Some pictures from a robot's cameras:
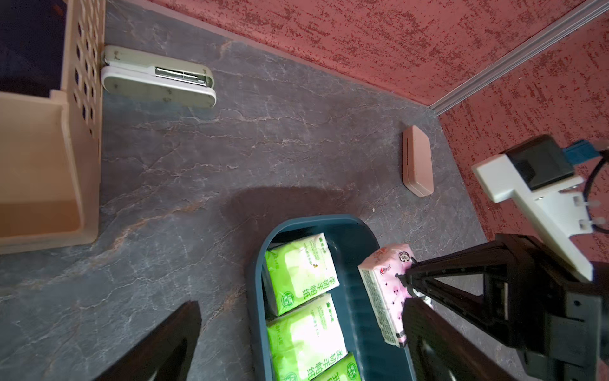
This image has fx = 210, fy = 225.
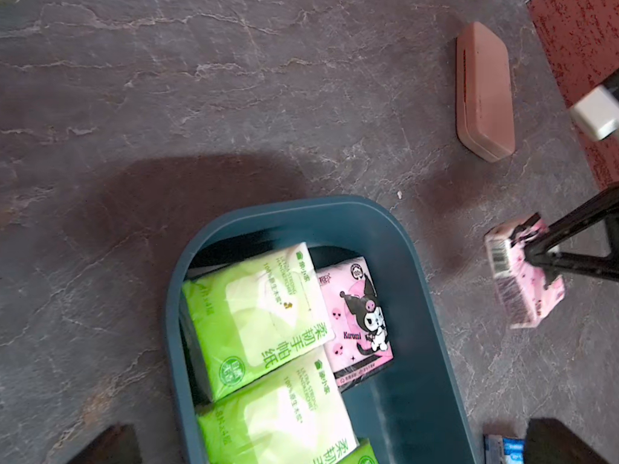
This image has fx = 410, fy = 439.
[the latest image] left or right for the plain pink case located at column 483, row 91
Right.
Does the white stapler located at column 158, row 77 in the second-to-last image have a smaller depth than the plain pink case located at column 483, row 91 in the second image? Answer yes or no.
Yes.
